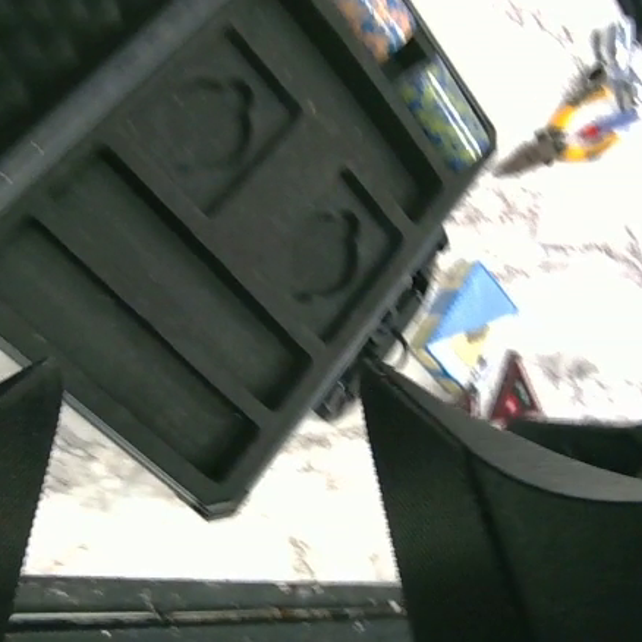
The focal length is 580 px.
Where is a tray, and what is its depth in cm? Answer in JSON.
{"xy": [204, 235], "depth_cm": 31.2}
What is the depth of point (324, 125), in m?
0.34
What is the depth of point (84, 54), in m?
0.28
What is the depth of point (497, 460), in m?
0.08
